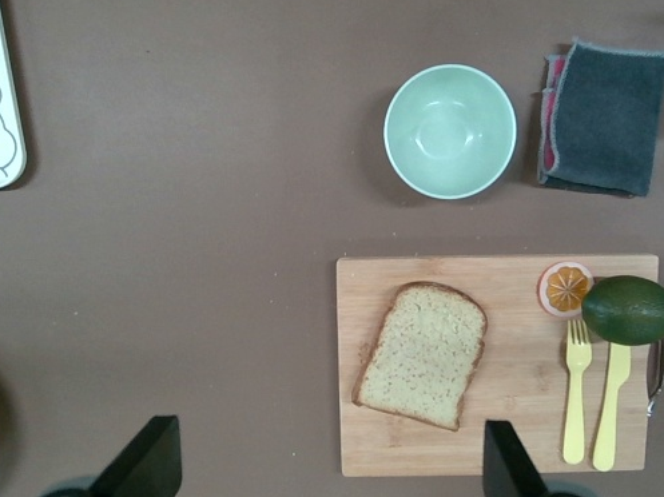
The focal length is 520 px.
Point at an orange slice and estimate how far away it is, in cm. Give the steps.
Position in the image: (564, 285)
Edge pixels: (551, 313), (575, 262)
Apparent size = √((575 − 551)² + (313 − 262)²) = 56 px
Real size ≈ 5.7 cm
Distance from the camera = focal length × real size / apparent size = 520 × 5.7 / 56 = 52.9 cm
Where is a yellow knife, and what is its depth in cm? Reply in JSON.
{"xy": [621, 354], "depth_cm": 53.4}
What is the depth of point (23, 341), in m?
0.547
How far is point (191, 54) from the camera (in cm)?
51.0
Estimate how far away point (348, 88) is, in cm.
51.5
